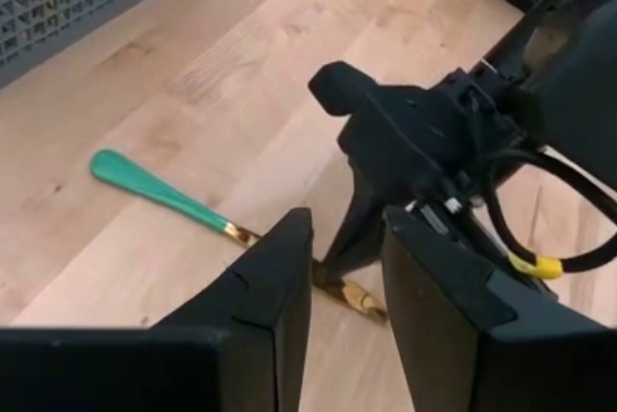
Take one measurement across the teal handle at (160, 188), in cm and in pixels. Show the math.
Real size: about 8.6 cm
Opposite edges: (93, 159), (215, 212)
Size in the image = sqrt((215 - 93)^2 + (212 - 159)^2) = 133 px
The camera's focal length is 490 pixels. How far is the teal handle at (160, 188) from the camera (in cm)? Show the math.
Depth = focal length * real size / size in the image = 490 * 8.6 / 133 = 31.7 cm
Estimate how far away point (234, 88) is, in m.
0.398
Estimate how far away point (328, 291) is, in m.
0.322
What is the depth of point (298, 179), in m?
0.368
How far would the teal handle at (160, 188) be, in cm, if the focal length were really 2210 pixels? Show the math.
Depth = focal length * real size / size in the image = 2210 * 8.6 / 133 = 142.9 cm
